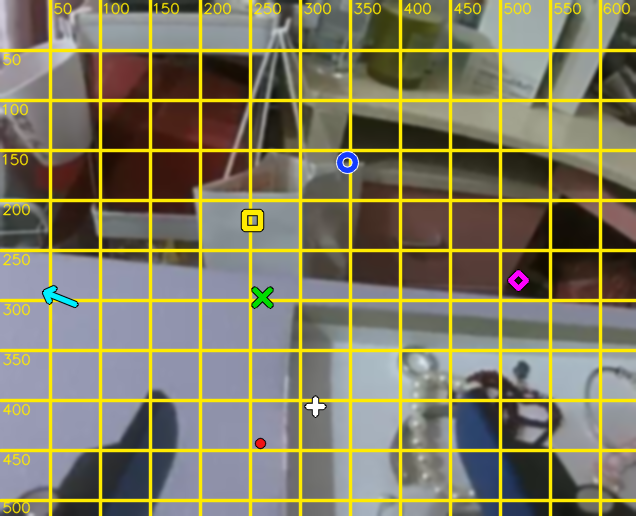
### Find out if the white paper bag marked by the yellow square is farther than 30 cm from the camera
Yes

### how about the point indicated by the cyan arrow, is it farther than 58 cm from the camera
No

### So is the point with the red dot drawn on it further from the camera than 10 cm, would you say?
Yes

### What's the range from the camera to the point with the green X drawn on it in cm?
It's about 31.8 cm away.

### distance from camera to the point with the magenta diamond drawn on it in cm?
Close to 102.5 cm.

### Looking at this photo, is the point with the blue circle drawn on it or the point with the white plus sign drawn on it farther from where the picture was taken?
The point with the blue circle drawn on it lies farther out.

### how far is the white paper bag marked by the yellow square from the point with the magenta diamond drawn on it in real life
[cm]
My estimate is 68.3 cm.

